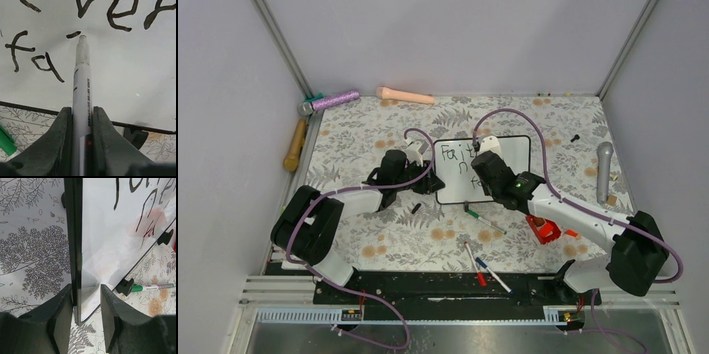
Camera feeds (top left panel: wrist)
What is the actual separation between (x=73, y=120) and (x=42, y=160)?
0.170 feet

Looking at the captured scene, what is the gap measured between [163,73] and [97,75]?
0.170 ft

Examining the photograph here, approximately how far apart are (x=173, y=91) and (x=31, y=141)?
0.478 feet

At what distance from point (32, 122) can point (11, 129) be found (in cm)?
2.2

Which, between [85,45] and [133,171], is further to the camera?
[85,45]

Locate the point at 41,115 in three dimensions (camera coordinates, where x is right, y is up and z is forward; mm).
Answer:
(-47, -28, 280)

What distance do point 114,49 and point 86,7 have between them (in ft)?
0.131

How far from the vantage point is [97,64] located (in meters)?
0.212

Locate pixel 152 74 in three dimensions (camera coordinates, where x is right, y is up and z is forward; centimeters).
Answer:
(5.0, 1.1, 21.9)

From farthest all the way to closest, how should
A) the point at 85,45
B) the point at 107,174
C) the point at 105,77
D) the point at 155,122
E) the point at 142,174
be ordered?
the point at 155,122 → the point at 105,77 → the point at 85,45 → the point at 107,174 → the point at 142,174

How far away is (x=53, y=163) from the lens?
75mm

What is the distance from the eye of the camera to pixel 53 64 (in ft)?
0.698

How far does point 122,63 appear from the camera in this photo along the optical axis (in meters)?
0.210

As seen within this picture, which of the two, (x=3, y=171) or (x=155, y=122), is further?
(x=155, y=122)

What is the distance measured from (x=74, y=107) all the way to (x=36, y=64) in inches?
3.47

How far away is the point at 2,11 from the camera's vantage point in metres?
0.177

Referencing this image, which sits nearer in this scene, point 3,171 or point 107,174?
point 3,171

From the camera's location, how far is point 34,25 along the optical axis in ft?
0.607

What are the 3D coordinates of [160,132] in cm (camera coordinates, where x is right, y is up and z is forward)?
(7.4, -4.6, 28.6)

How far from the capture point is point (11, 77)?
225 mm

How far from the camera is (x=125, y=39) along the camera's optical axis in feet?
0.631

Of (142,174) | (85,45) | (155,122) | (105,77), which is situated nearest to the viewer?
(142,174)

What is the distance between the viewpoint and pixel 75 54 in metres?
0.204
